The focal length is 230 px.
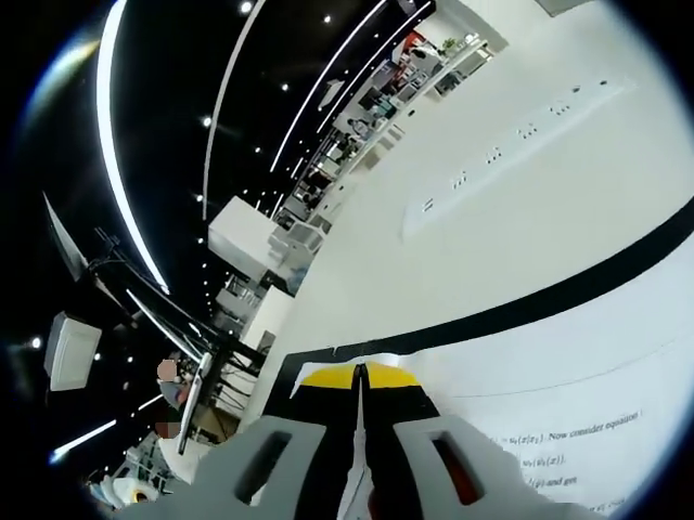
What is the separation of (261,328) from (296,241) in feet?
6.228

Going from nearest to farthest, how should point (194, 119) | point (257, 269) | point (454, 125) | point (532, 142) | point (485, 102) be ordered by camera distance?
point (532, 142) → point (485, 102) → point (454, 125) → point (194, 119) → point (257, 269)

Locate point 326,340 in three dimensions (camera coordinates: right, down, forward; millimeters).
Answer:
(-31, 79, 228)

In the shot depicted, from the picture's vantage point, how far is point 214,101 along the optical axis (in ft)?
6.315

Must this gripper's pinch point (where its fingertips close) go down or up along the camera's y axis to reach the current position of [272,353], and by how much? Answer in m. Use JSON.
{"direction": "down", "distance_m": 0.123}

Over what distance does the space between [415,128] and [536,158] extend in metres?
0.557

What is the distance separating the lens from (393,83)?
3.444 meters

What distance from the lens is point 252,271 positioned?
14.190ft

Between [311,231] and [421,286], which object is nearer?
[421,286]

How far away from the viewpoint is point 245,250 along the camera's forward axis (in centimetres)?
399.9

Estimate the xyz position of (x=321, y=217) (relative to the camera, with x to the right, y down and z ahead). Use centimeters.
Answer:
(-47.8, -65.4, 307.7)

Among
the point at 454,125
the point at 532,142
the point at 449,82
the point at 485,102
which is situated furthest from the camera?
the point at 449,82

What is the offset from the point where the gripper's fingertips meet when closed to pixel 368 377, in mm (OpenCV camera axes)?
(1, -12, -34)

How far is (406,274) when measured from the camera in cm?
17.3

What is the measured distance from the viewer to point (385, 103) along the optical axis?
171.99 inches

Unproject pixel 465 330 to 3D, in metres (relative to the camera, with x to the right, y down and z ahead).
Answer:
(0.050, 0.031, 0.094)

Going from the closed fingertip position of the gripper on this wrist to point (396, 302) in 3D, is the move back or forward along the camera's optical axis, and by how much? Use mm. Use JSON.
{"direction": "forward", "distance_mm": 36}

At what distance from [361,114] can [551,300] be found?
5.973m

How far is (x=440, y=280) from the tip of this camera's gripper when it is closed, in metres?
0.071

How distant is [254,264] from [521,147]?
4542 millimetres

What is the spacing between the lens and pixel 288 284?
3914 millimetres

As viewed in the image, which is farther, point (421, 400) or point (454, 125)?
point (454, 125)

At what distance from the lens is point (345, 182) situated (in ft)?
7.776

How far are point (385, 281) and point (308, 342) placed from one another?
5.56 inches

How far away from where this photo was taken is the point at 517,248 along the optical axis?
0.298ft

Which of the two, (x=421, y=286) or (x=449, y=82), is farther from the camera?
(x=449, y=82)

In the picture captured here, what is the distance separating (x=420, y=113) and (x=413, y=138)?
61.27 inches
